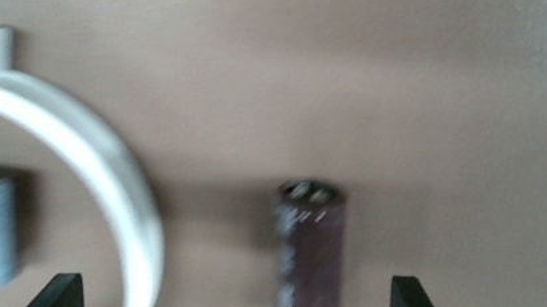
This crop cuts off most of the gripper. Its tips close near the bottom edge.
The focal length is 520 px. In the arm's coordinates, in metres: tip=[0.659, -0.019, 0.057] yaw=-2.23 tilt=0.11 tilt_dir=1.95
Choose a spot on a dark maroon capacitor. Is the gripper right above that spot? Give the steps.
Dark maroon capacitor: at (309, 264)
Where the gripper would land: (254, 222)
Error right in the image ≈ 0.023 m
Error up in the image ≈ -0.007 m
Image right, in the arm's axes = (cos(yaw), sin(yaw)) = (cos(-2.23), sin(-2.23)) = (-0.612, -0.790)
Image up, in the arm's axes = (-sin(yaw), cos(yaw)) = (0.790, -0.612)
Move = error right · image right + error up · image up = 0.023 · (-0.612, -0.790) + (-0.007) · (0.790, -0.612) = (-0.020, -0.014) m
New position = tip + move = (0.659, -0.019) + (-0.020, -0.014) = (0.639, -0.033) m
Length of the move = √((-0.020)² + (-0.014)²) = 0.024 m
Lined up (within 0.02 m)? 0.024 ≥ 0.02, so no
